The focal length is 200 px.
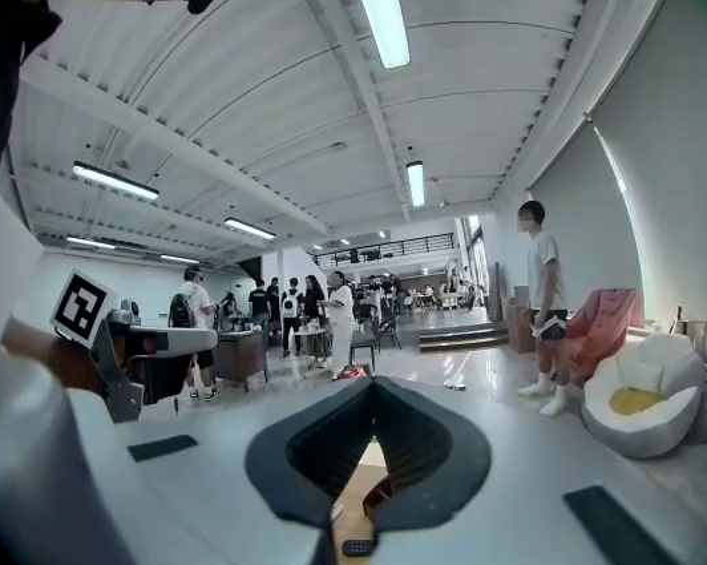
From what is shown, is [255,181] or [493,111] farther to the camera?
[255,181]

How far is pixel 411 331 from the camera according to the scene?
4128 millimetres

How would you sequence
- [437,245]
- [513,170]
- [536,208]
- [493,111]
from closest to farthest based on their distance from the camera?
[536,208] < [493,111] < [513,170] < [437,245]

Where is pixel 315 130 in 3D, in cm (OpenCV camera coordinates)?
(-43.4, -161.4, 183.6)

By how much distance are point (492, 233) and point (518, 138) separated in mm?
2446

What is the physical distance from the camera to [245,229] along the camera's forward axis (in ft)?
11.556

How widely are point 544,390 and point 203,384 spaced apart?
3.709 m

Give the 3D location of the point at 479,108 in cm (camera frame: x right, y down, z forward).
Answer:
(127.6, -183.2, 144.8)

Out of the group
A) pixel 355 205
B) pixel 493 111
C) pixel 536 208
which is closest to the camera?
pixel 536 208

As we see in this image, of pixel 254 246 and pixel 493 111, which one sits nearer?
pixel 493 111

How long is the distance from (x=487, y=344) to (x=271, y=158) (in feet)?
14.342

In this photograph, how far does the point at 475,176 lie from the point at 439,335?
298.3 cm

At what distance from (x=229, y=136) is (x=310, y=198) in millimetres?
1716

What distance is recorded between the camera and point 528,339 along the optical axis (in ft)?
7.358

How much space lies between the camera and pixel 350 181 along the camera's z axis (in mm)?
2867

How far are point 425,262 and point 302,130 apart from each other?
12.773ft

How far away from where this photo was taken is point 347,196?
3.309 metres

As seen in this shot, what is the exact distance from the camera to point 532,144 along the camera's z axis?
165.4 centimetres

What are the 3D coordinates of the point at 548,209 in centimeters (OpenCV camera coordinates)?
(276.4, -104.6, 201.9)

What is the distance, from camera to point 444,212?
12.406 feet

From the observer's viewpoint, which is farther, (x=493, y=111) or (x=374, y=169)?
(x=374, y=169)

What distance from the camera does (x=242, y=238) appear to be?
14.753ft

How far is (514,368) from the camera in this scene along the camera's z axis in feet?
6.272
